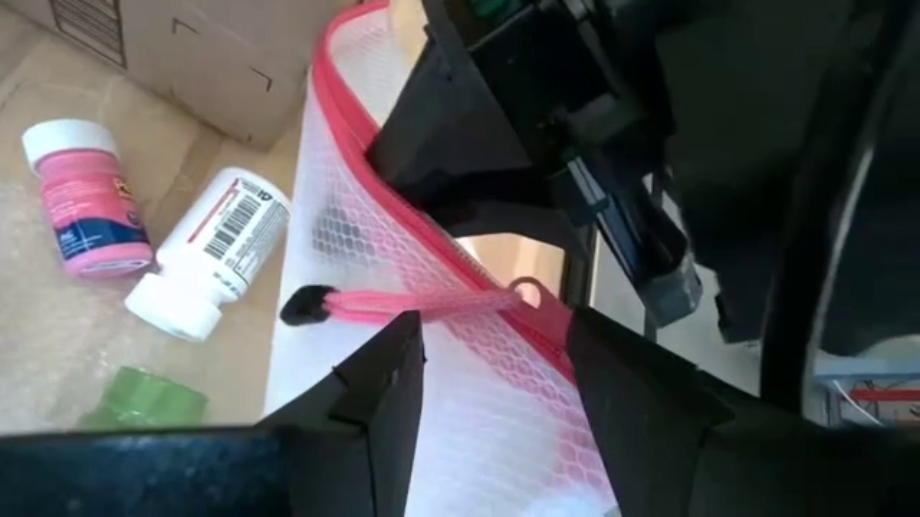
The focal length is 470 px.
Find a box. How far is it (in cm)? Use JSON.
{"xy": [219, 52], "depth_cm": 24.6}
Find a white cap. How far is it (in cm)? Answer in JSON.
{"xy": [174, 308], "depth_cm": 24.0}
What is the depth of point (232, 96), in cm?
27.7
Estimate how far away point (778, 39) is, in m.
0.075
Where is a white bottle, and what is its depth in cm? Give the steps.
Pixel: (212, 253)
Endpoints: (163, 329), (262, 178)
Size in the image = sqrt((262 - 163)**2 + (329 - 178)**2) = 181 px
True size ~ 9.7 cm
Distance from the camera = focal length * true size / size in the image = 470 * 9.7 / 181 = 25.2 cm
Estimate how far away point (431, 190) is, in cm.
13.4
